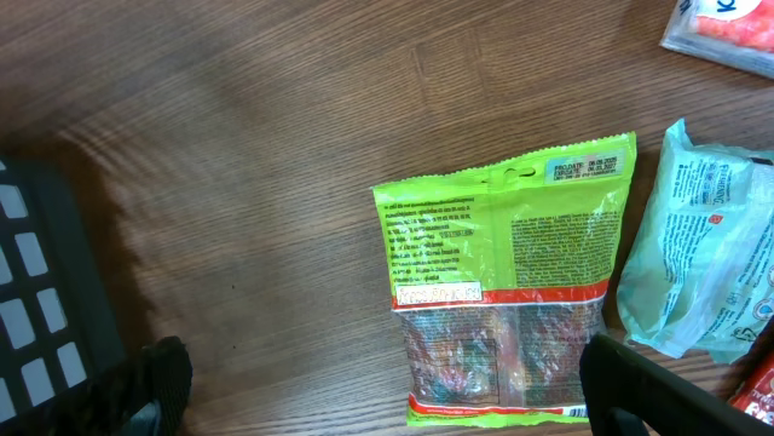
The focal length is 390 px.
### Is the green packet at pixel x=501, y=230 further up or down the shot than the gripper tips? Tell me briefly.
The green packet at pixel x=501, y=230 is further up in the shot.

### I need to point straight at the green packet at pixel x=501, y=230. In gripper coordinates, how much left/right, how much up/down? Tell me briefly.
Move the gripper 2.5 inches right and 1.2 inches down.

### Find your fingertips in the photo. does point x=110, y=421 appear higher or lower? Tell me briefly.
In the photo, point x=110, y=421 appears lower than the fingertips.

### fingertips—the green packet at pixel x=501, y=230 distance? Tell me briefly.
approx 5.6 inches

